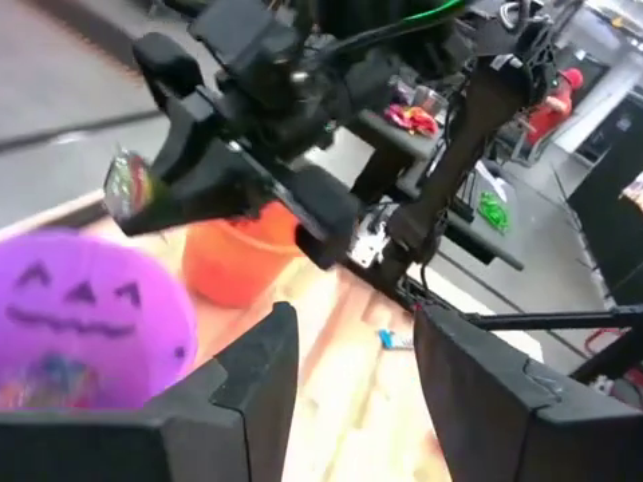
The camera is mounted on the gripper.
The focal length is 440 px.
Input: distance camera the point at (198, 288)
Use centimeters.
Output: 53.5
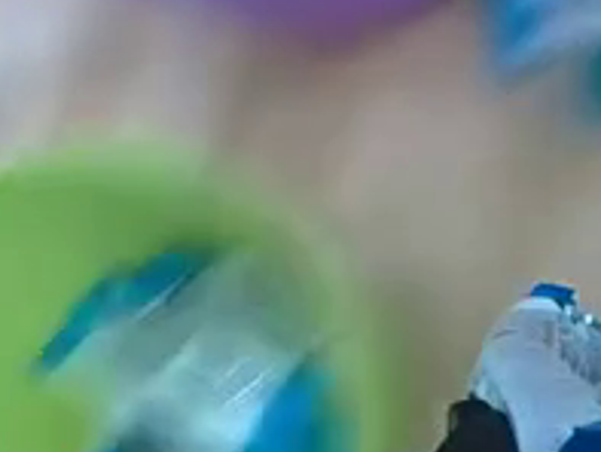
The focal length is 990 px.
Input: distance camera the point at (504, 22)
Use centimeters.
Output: 32.8
